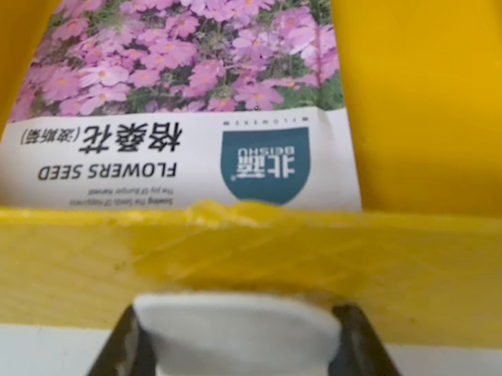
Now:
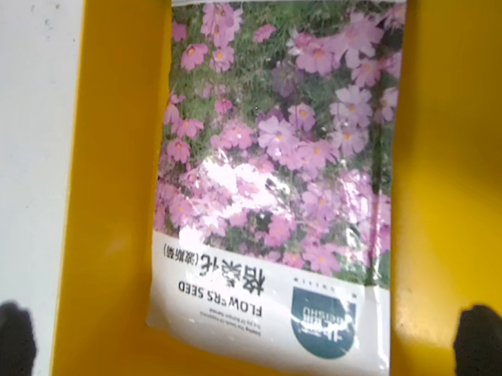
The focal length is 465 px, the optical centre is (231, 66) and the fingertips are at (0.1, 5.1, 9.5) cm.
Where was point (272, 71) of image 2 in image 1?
out of view
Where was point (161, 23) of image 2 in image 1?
out of view
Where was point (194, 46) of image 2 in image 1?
out of view
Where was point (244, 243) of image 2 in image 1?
[153, 101]
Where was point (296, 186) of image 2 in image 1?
[225, 35]
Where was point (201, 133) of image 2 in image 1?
[108, 3]
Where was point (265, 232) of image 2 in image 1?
[184, 85]
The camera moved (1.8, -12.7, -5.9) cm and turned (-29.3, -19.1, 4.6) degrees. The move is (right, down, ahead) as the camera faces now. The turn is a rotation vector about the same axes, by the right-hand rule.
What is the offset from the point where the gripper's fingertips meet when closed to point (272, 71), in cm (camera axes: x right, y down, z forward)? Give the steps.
Match in image 1: out of view, so can't triangulate
Estimated depth ≈ 19.5 cm
Right of the camera = (x − centre x) × depth / focal length = (272 − 231) × 19.5 / 465 = 1.7 cm
Down from the camera = (y − centre y) × depth / focal length = (71 − 66) × 19.5 / 465 = 0.2 cm
Offset = (right, down, depth) − fingertips = (1.7, 0.2, 19.5) − (0.1, 5.1, 9.5) = (1.6, -4.9, 10.0) cm
Between the fingers? no
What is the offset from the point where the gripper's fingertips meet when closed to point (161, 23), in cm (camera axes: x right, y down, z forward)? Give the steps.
Match in image 1: out of view, so can't triangulate
Estimated depth ≈ 22.2 cm
Right of the camera ≈ -3.3 cm
Down from the camera ≈ -1.9 cm
Offset = (right, down, depth) − fingertips = (-3.3, -1.9, 22.2) − (0.1, 5.1, 9.5) = (-3.4, -7.0, 12.7) cm
Between the fingers? no
